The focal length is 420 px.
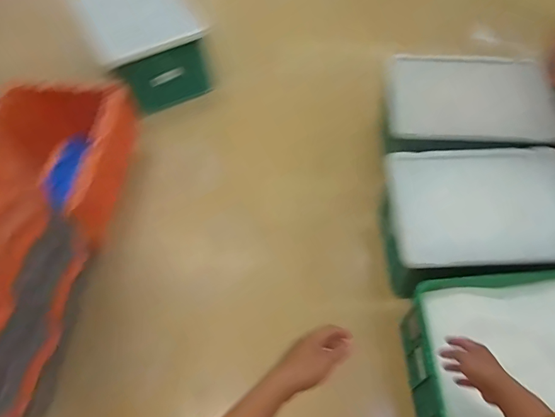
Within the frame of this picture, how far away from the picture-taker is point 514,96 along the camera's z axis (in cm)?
165.1

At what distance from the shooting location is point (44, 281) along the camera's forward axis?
4.049ft

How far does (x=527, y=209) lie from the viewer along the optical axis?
1.489 metres

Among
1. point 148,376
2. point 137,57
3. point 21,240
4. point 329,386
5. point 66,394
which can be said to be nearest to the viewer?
point 21,240

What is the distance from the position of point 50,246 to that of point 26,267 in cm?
9.1

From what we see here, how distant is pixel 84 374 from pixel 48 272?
1.917 feet

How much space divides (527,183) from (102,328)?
171.6 centimetres

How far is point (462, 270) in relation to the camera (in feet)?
4.323

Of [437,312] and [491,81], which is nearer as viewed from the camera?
[437,312]

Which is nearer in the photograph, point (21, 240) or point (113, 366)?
point (21, 240)

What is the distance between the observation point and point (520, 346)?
122.7 cm

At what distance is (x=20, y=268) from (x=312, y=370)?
3.047 ft

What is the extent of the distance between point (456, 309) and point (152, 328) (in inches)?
49.10

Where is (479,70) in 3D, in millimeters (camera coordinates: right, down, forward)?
(854, -578, 1733)

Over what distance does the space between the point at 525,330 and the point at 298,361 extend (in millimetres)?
1029

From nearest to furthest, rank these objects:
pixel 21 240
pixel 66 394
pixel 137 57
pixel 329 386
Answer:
pixel 21 240, pixel 329 386, pixel 66 394, pixel 137 57

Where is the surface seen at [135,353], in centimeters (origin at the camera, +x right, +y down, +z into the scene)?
(-57.2, 59.6, 177.8)

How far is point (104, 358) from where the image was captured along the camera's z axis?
169.7 centimetres

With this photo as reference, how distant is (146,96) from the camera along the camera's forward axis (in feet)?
7.122

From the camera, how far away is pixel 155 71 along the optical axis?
2141mm

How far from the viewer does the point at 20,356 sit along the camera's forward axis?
115.8cm

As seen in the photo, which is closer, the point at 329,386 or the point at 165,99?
the point at 329,386

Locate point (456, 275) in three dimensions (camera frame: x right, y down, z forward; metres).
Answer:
(0.583, 0.218, 1.315)
